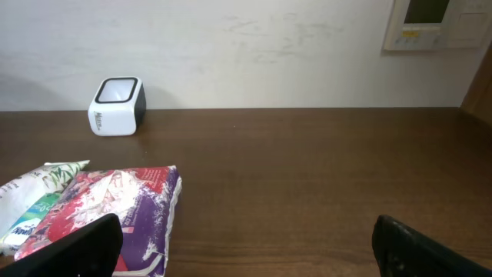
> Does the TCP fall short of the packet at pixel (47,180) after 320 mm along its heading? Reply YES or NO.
NO.
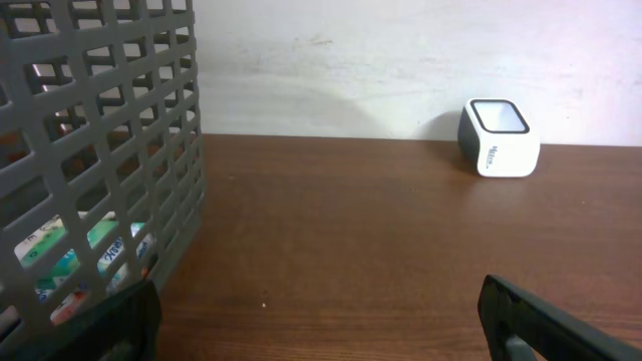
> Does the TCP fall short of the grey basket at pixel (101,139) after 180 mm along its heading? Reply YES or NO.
NO.
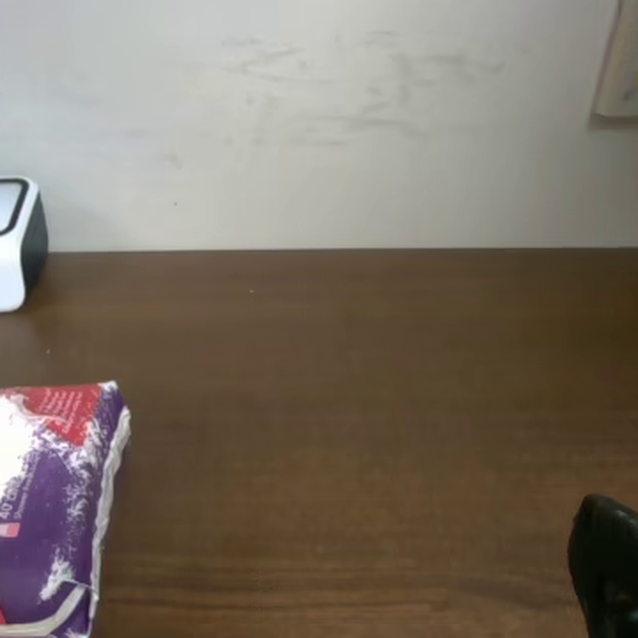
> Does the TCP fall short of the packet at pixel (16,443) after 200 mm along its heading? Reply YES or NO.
NO.
